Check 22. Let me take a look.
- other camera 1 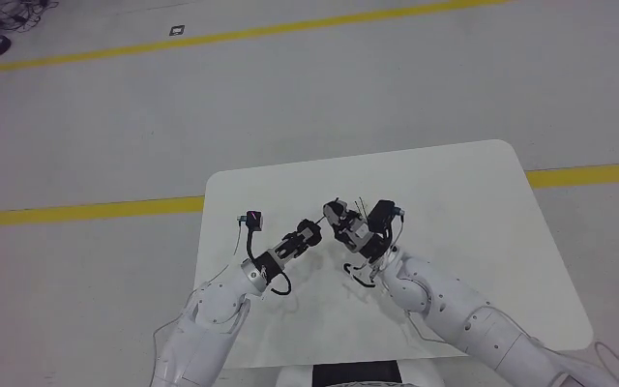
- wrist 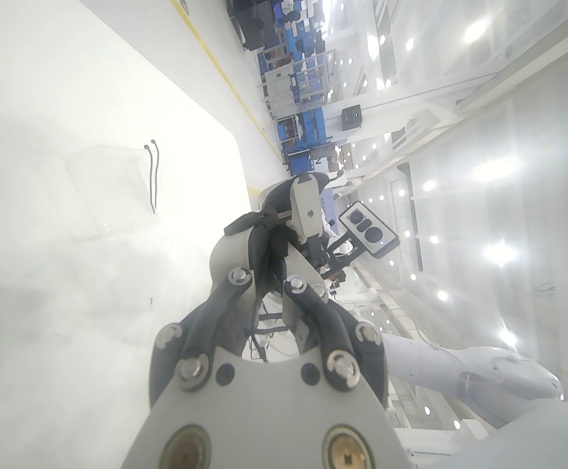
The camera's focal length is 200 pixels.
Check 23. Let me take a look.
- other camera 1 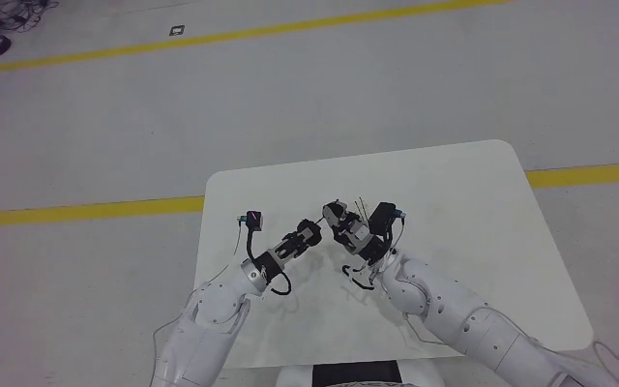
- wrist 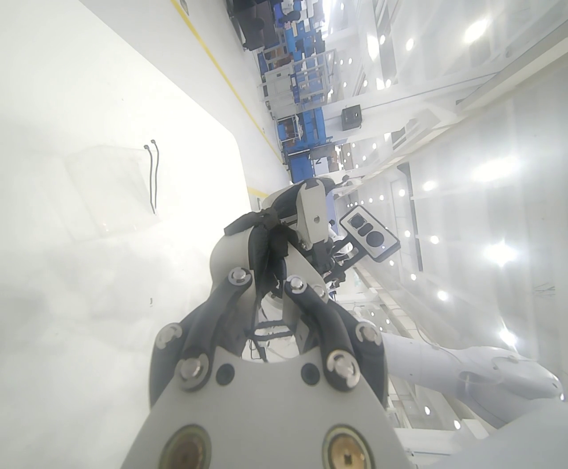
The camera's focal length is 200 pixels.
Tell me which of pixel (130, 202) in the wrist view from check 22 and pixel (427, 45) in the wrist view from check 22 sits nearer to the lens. pixel (130, 202) in the wrist view from check 22
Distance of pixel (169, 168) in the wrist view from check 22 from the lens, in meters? around 0.36 meters
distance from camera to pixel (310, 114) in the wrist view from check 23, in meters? around 5.15 meters
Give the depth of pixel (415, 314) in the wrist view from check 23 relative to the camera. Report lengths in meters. around 5.45 meters
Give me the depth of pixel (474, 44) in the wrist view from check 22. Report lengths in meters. around 3.66 meters
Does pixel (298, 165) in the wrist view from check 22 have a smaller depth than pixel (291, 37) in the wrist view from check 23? no
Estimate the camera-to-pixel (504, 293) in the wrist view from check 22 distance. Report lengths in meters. around 3.66 meters
